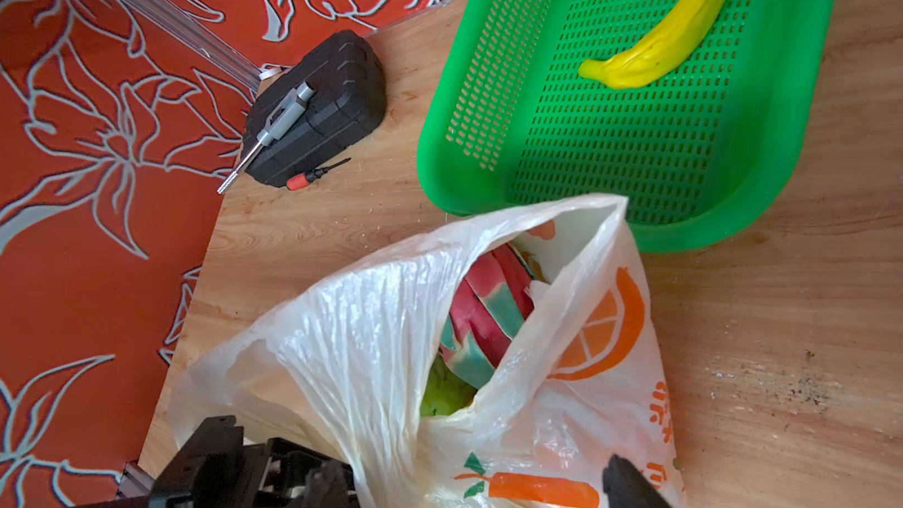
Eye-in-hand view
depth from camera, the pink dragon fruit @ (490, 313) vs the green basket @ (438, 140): closer
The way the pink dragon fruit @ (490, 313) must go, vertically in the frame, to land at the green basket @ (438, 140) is up.
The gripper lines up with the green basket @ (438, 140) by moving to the left.
